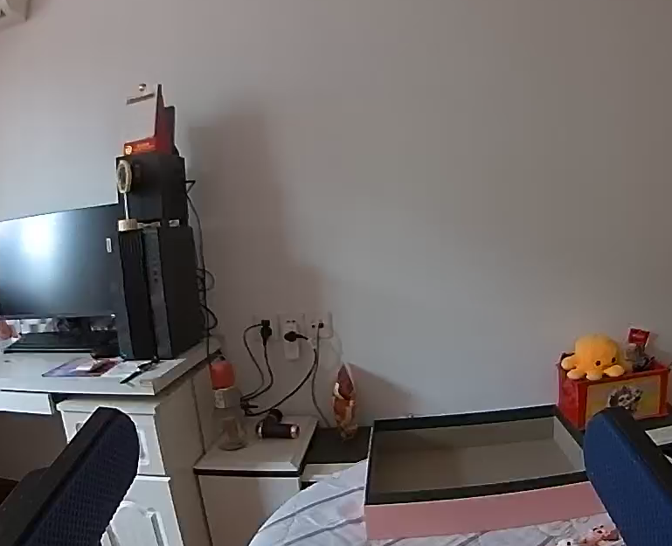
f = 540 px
Seen from the camera, which is farther off, pixel x=356, y=241 or the box at x=479, y=487?

pixel x=356, y=241

Is pixel x=70, y=514 at less than 0.05 metres from the camera?

nope

From the camera's viewpoint, is pixel x=134, y=360 closer in than pixel x=113, y=88?

yep

depth of pixel x=303, y=455
I need it in metres. A rough figure will do.

1.4 metres

Give the depth of pixel x=385, y=213 relative to the camera. I need it in metres. A rough figure will do.

1.7 metres

Pixel x=194, y=44 is less than 3 metres from camera, true?

yep

Estimate the true distance between the box at x=479, y=487 and pixel x=356, y=241. I need it in metres. A rough figure will do.

1.2 metres

Between pixel x=194, y=44 and pixel x=70, y=514, what's the distance? I need it in metres. A rough figure will do.

1.9 metres

